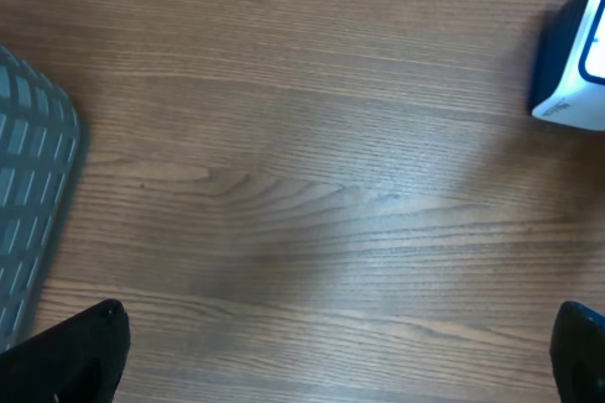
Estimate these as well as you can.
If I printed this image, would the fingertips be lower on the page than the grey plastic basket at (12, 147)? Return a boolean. True.
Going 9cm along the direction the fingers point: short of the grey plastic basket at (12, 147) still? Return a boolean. true
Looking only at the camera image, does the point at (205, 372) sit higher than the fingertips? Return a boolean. False.
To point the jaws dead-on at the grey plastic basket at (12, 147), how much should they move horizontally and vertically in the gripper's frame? The gripper should go 221mm to the left and 26mm down.
